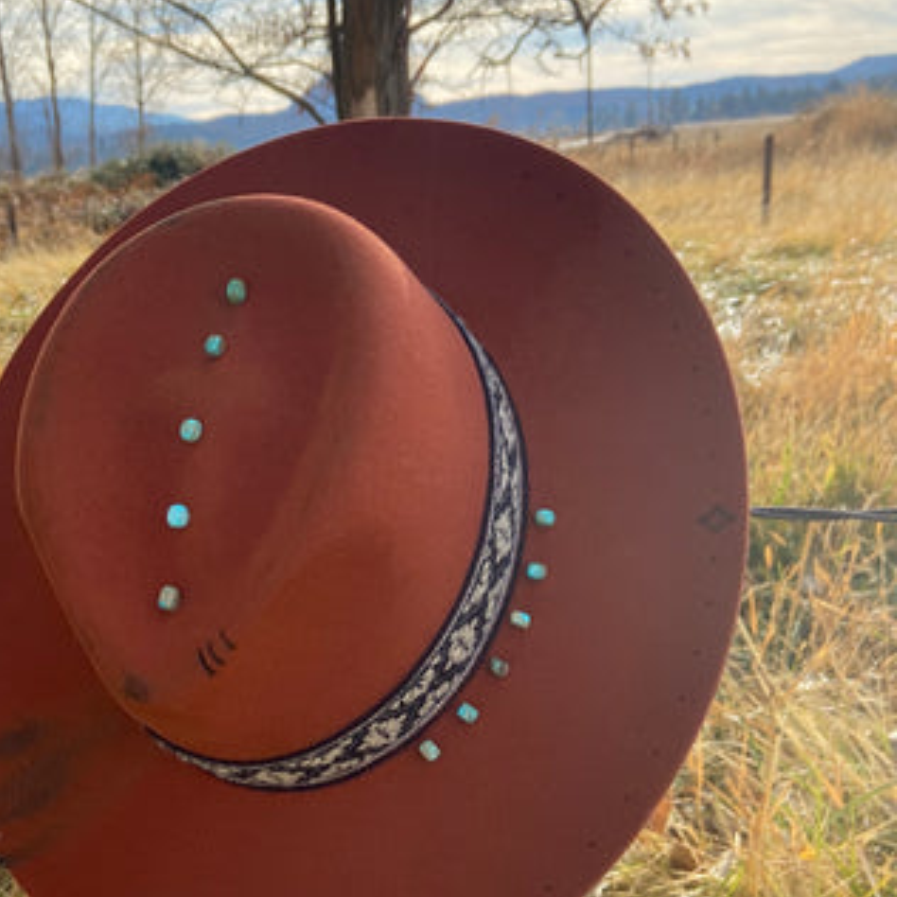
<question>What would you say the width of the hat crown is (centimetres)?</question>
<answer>It's about 18.2 cm across.</answer>
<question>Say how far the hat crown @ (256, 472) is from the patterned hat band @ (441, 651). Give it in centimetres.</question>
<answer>My estimate is 10.8 cm.</answer>
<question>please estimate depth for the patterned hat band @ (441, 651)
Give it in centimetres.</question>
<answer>The patterned hat band @ (441, 651) sits about 72.2 cm away.</answer>
